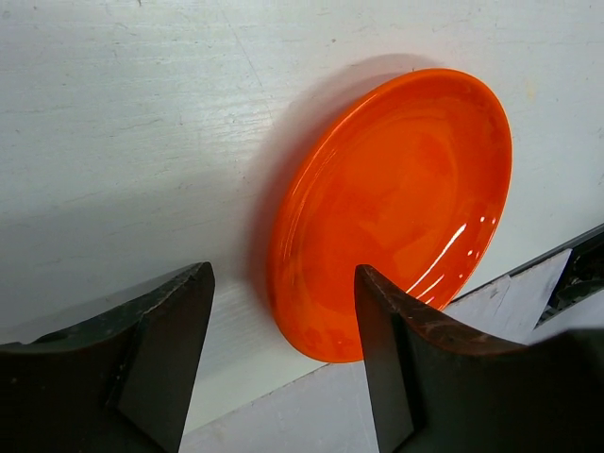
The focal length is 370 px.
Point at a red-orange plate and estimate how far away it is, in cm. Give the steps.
Position in the image: (399, 191)
Opposite edges: (305, 354), (472, 77)
Size in pixels = sqrt((472 - 305)^2 + (354 - 77)^2) = 323 px
True size ≈ 14.4 cm
Depth = focal length * true size / size in pixels = 370 * 14.4 / 323 = 16.5 cm
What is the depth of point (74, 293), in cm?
12.7
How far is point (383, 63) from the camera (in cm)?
15.0
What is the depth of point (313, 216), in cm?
16.0
